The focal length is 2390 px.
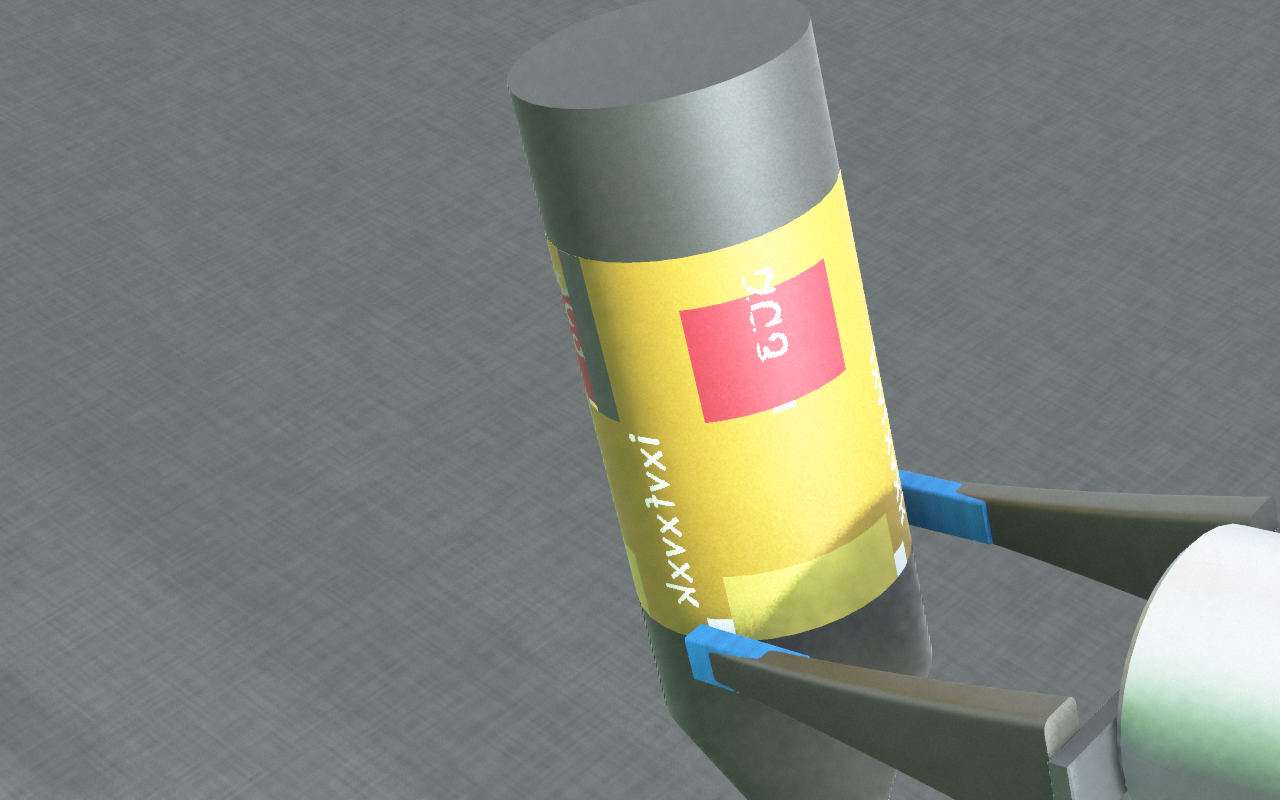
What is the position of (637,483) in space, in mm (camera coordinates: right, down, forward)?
(-1, 21, 611)

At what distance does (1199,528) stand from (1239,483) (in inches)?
28.64

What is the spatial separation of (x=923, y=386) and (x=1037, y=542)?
719 millimetres

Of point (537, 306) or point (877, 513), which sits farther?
point (537, 306)

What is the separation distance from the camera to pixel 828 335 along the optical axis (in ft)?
1.941

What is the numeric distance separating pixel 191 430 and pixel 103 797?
0.270 m

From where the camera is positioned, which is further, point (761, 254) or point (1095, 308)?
point (1095, 308)

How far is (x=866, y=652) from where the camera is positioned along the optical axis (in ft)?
2.060

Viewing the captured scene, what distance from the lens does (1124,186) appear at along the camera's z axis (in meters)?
1.548

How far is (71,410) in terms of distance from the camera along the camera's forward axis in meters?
1.282

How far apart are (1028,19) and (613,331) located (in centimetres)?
120.8

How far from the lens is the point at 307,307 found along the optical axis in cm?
137.5

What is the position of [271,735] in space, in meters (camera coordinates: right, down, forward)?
(-0.169, 0.154, 1.095)

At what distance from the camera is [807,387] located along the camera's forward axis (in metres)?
0.592

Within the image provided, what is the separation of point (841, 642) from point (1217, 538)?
0.114m

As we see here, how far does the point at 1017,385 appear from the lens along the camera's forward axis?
136.0 cm

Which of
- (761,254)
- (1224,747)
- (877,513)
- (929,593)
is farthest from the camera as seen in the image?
(929,593)

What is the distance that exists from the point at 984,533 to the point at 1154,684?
0.122m

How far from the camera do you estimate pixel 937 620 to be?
3.908 feet

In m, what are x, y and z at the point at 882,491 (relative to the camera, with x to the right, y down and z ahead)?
(0.063, 0.024, 0.620)

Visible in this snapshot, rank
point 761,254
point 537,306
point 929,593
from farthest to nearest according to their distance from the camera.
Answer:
point 537,306 > point 929,593 > point 761,254

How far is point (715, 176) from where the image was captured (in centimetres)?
56.1
